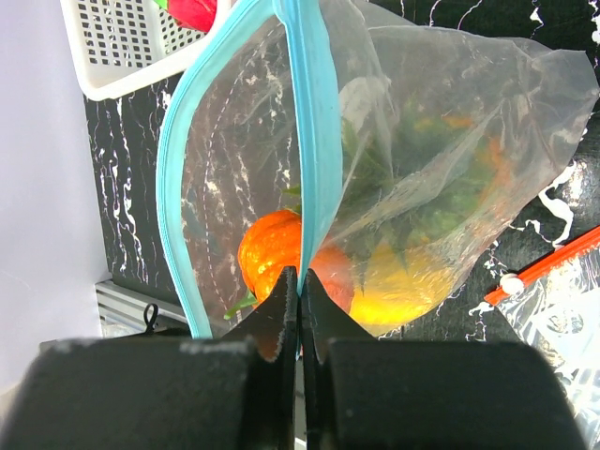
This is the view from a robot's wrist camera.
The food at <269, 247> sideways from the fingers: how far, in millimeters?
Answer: left by 16mm
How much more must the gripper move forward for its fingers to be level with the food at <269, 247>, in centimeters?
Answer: 3.7cm
